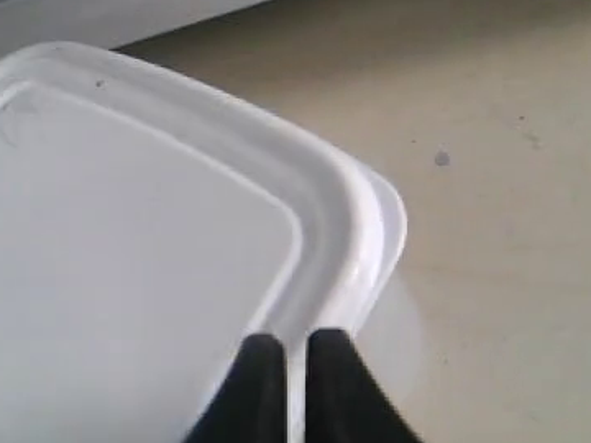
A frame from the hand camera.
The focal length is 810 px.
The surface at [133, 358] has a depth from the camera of 15.5 cm.
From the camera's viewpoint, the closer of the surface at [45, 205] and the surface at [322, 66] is the surface at [45, 205].
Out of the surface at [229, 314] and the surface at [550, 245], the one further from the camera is the surface at [550, 245].
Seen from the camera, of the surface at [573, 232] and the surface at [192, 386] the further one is the surface at [573, 232].
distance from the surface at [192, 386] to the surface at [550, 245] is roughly 10.1 cm
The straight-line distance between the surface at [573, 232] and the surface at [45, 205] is 12.6 cm.
